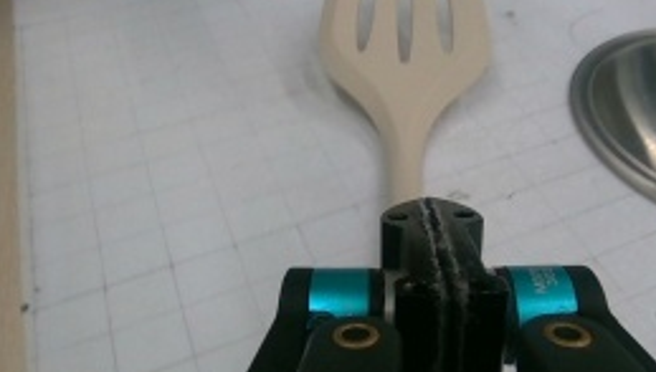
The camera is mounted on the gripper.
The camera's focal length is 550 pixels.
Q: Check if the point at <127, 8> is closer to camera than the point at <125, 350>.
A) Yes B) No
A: B
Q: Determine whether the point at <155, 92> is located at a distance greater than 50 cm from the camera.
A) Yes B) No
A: B
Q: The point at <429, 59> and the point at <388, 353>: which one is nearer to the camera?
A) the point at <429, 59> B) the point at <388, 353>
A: B
